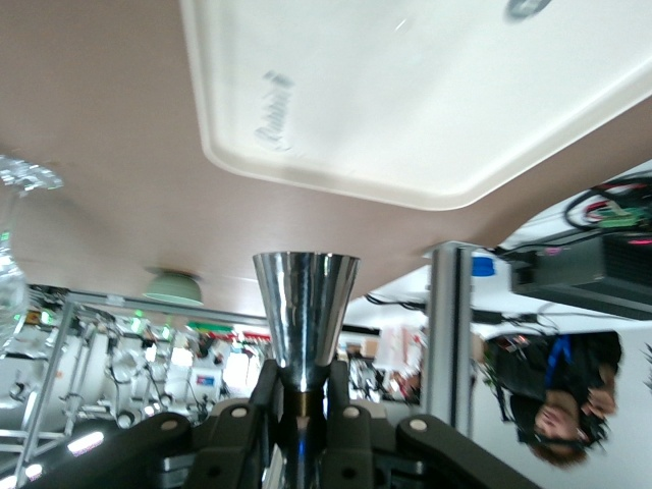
Work out how far the point at <104, 253> is from the point at <173, 123>. (in cm) Return JSON.
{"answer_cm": 59.4}
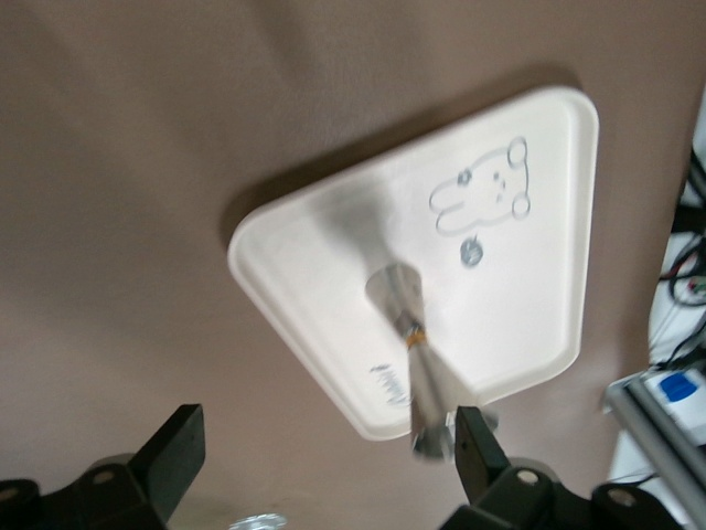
Work out how far the point at <31, 203> is from the point at <66, 417>. (in cm) Return JSON.
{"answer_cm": 19.6}
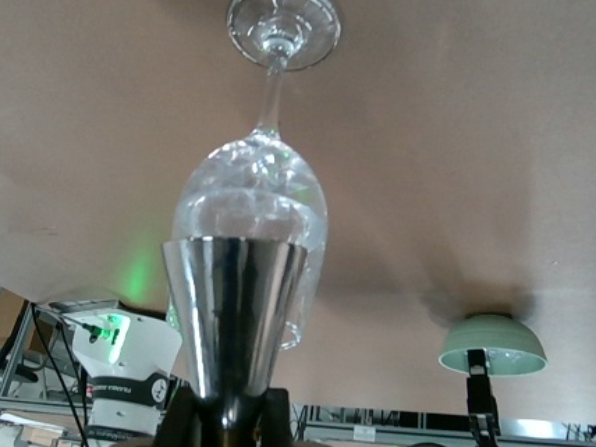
Work out how far the point at <256, 204> is from the point at <465, 234>. (in cm) Return JSON.
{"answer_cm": 34.9}
